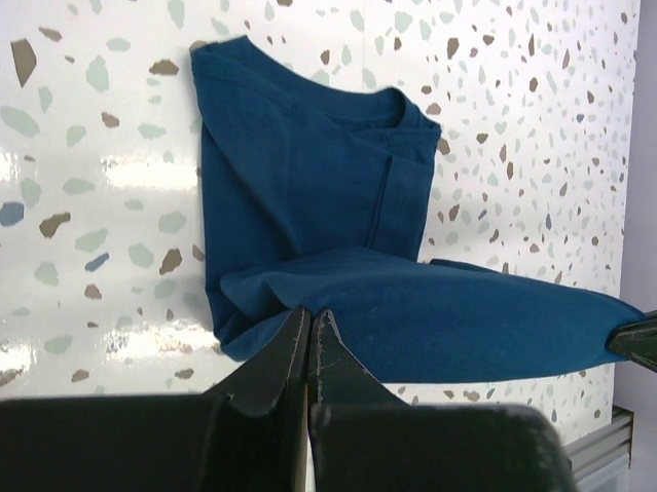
Q1. Work out how far the spot at pixel (x=470, y=133) is from the camera's viewpoint. Answer in millimeters. Digits only.
A1. 430

Q2. The spot at pixel (x=592, y=285) farther than the spot at pixel (x=46, y=163) by, in millimeters? Digits only.
A2. 334

Q3. So how far away from us is the spot at pixel (x=525, y=178) in this picture, in millimeters? Digits only.
A3. 484

Q4. Quick check: how far is the spot at pixel (x=194, y=41) from the spot at pixel (x=65, y=215), in millimeters? Digits only.
A4. 148

Q5. The spot at pixel (x=525, y=178) from the spot at pixel (x=470, y=133), distance, in millimeters? Digits only.
A5. 110

Q6. Given the spot at pixel (x=65, y=215) and the spot at pixel (x=540, y=156), return the one farther from the camera.
A6. spot at pixel (x=540, y=156)

Q7. How much distance separates the camera from the spot at pixel (x=194, y=41), in millimeters? Digits only.
A7. 285

Q8. Distance from the spot at pixel (x=46, y=163) to the spot at pixel (x=540, y=156), in millimeters? Digits only.
A8. 509

